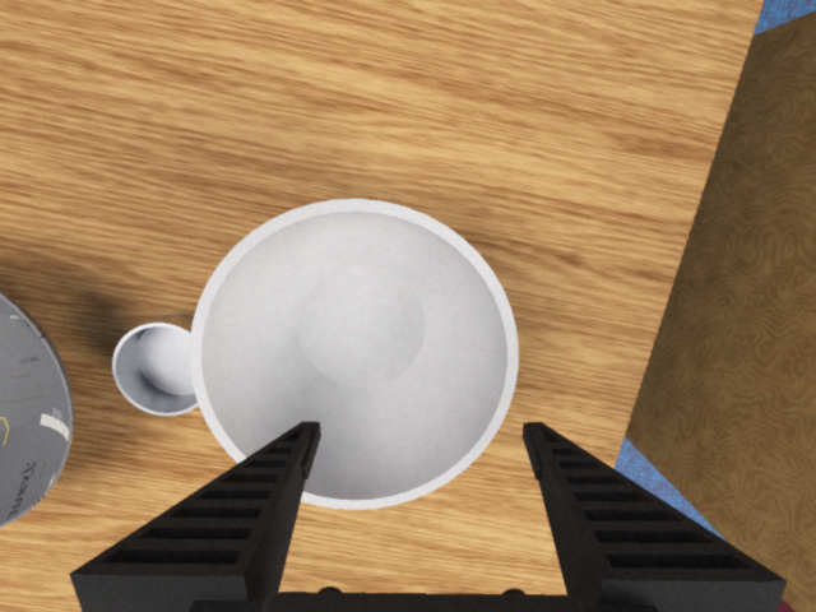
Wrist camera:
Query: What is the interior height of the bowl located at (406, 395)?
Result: 6 centimeters
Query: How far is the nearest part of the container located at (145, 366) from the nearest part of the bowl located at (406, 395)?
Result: 1 centimeter
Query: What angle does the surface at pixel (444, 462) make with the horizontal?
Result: 87°
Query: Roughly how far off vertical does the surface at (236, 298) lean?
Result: 20°
